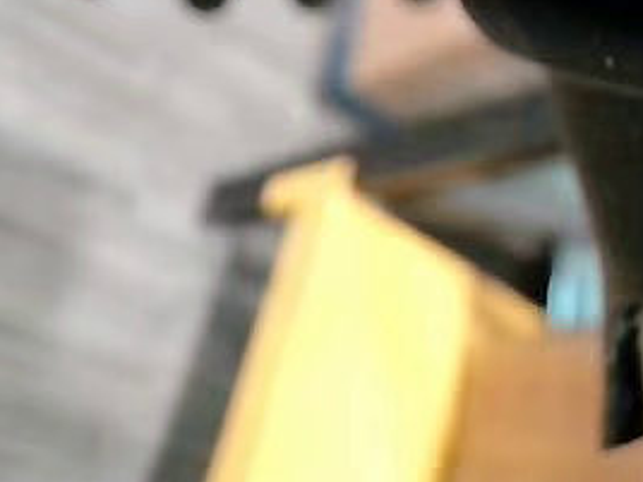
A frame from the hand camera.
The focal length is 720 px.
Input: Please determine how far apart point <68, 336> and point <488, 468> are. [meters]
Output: roughly 0.338 meters
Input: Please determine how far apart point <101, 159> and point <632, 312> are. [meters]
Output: roughly 0.586 meters
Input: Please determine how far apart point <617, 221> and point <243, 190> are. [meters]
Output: roughly 0.533 meters
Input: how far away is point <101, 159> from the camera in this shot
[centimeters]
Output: roughly 63.2 centimeters
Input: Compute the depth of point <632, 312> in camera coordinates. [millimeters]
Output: roughly 102 millimeters
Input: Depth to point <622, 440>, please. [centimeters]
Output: roughly 14.8 centimeters
